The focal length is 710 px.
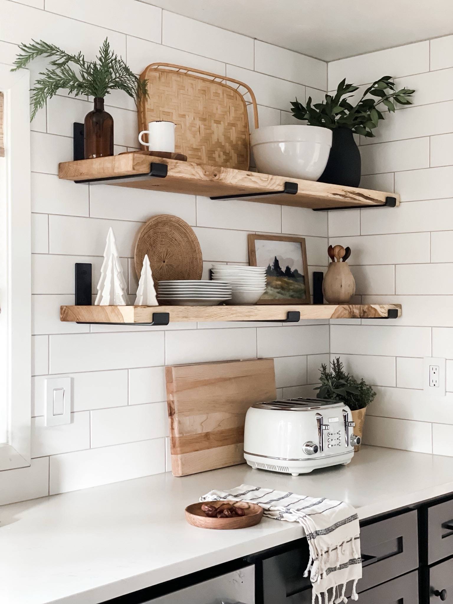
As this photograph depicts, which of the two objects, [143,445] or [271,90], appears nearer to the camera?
[143,445]

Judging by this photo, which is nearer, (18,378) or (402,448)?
(18,378)

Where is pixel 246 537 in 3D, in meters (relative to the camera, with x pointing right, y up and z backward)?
(0.04, -0.50, -1.52)

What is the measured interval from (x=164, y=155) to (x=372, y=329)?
1112 mm

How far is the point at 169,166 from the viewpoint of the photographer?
5.81 feet

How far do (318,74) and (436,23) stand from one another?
503 millimetres

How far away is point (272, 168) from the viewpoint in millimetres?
2162

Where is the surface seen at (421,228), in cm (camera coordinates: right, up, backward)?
(66, 25, -239)

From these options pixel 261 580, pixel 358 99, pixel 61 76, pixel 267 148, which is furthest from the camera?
pixel 358 99

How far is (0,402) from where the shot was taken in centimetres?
177

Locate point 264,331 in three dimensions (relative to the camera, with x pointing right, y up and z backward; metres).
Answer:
(0.13, -0.10, -2.42)

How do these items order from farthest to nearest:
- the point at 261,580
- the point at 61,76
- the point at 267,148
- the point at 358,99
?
1. the point at 358,99
2. the point at 267,148
3. the point at 61,76
4. the point at 261,580

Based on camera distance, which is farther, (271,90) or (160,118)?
(271,90)

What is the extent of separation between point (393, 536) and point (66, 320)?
103 centimetres

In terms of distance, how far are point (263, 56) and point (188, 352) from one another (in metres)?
1.04

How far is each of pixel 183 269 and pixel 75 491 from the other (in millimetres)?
701

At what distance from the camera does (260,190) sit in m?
2.03

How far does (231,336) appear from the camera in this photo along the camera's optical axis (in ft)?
7.57

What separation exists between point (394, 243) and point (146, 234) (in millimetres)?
922

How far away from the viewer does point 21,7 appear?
69.8 inches

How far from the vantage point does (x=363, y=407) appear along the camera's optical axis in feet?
7.84

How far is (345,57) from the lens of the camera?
2.57 meters

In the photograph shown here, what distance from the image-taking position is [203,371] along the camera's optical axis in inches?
84.9
